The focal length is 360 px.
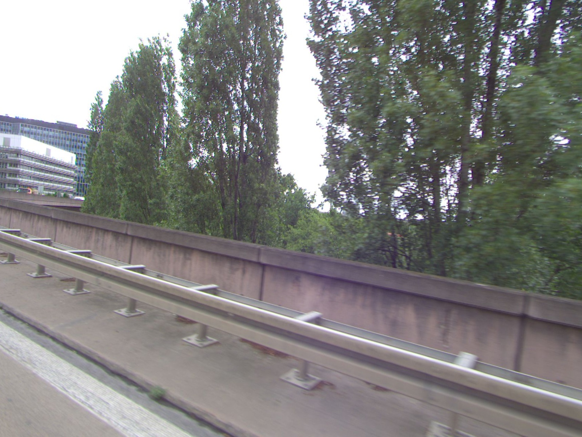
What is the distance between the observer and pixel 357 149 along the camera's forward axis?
20.8ft

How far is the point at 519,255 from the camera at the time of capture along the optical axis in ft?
12.2

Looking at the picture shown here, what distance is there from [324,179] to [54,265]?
15.6 feet

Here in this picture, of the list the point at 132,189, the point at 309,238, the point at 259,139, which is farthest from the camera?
the point at 309,238

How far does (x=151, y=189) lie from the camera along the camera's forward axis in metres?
24.7

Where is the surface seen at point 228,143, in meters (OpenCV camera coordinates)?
(-2.34, -2.71, 13.74)

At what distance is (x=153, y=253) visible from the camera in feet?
20.1

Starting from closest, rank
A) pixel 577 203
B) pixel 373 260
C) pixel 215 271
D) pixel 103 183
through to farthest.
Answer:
1. pixel 577 203
2. pixel 215 271
3. pixel 373 260
4. pixel 103 183

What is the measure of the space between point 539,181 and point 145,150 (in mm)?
23186

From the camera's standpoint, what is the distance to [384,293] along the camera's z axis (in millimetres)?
3889

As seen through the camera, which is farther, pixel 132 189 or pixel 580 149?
pixel 132 189

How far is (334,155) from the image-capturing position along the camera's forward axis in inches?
289

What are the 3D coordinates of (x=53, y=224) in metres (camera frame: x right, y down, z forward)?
(-5.34, 0.14, 8.40)

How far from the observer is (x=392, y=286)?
3.72 m

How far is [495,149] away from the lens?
4.11 metres

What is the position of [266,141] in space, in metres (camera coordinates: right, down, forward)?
(-0.99, -3.00, 14.70)

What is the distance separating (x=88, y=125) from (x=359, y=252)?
149 ft

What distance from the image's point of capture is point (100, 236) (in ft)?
23.3

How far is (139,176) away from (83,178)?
23693mm

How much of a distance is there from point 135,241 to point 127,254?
1.17 ft

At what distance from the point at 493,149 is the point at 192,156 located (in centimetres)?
1289

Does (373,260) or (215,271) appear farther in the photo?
(373,260)

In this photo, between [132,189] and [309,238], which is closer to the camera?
[132,189]
